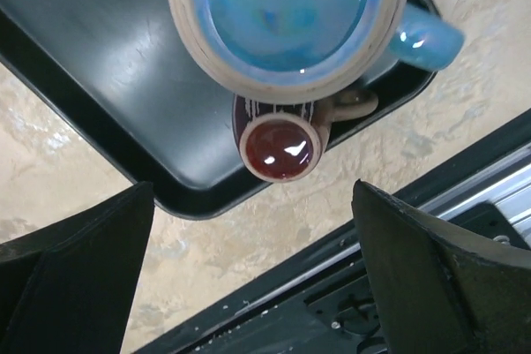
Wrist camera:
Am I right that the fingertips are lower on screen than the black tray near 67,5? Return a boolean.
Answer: true
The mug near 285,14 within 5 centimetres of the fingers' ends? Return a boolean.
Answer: false
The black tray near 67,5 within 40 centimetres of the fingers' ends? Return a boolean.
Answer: true
